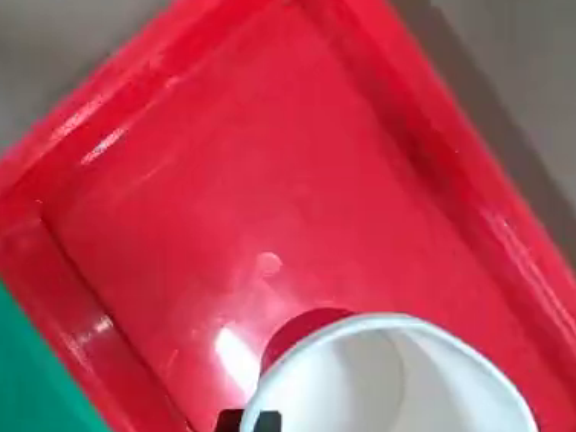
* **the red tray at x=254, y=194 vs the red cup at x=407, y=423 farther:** red tray
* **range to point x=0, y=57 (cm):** 34.0
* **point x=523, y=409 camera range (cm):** 14.4
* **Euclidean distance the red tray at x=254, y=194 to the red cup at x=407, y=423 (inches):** 6.3
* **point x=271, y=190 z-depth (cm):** 31.6
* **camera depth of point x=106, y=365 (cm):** 32.2
